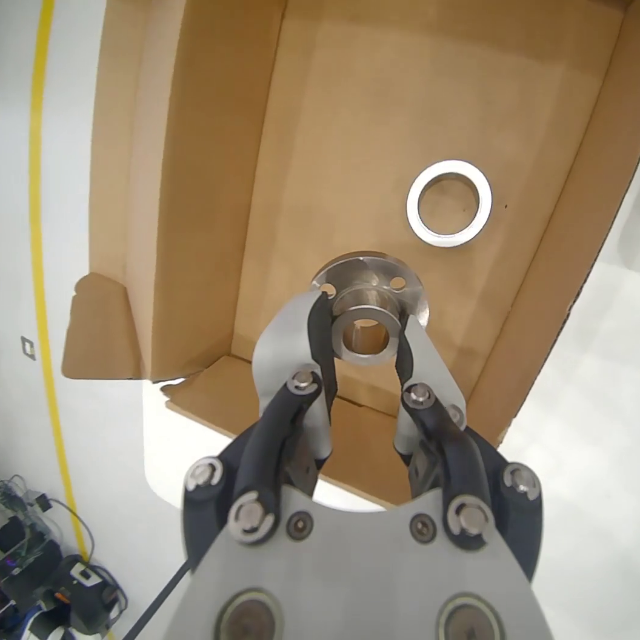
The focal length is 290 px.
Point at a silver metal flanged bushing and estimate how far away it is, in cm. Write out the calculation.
Pixel: (444, 170)
Edges: (449, 159), (449, 246)
Apparent size = 246 - 159 = 87 px
True size ≈ 5.0 cm
Depth = focal length × true size / apparent size = 290 × 5.0 / 87 = 16.7 cm
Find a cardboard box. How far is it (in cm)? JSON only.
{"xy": [263, 140], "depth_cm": 20.6}
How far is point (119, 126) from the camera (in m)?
0.292
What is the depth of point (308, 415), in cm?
8.1
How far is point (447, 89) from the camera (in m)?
0.167
